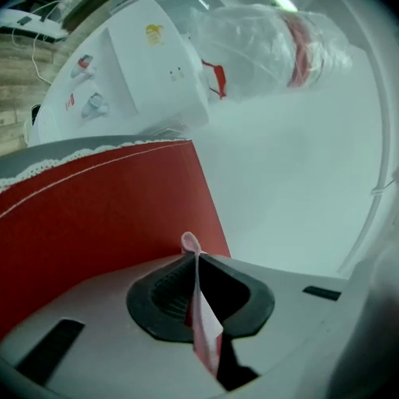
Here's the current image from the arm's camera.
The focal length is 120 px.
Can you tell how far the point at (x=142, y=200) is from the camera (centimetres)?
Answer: 10.0 cm.
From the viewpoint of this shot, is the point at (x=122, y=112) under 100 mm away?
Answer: Nope.
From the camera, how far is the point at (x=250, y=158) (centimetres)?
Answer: 44.5 cm.
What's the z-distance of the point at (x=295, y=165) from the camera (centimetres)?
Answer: 43.8 cm.
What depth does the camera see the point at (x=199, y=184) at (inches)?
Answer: 13.8 in.
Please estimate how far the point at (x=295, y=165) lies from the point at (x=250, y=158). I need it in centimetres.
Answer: 22.4 cm.
